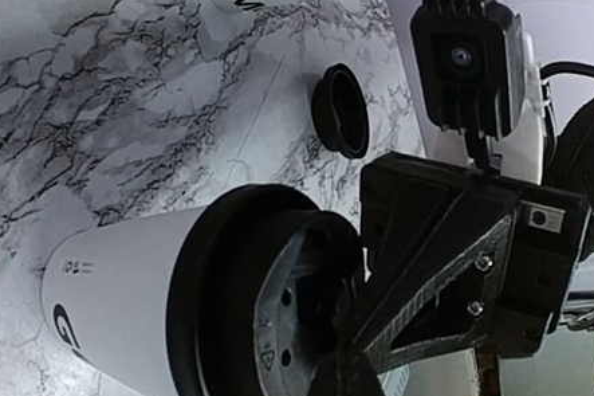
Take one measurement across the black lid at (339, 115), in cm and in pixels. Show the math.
Actual size ≈ 8.3 cm
Edges: (330, 67), (348, 158)
Size in pixels = √((348 - 330)² + (158 - 67)²) = 93 px
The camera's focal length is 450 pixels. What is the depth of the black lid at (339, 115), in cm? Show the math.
Distance from the camera = focal length × actual size / size in pixels = 450 × 8.3 / 93 = 40.2 cm
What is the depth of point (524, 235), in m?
0.173
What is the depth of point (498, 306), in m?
0.172
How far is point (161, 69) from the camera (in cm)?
24.5
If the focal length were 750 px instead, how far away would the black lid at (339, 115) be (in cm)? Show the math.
Distance from the camera = focal length × actual size / size in pixels = 750 × 8.3 / 93 = 66.9 cm
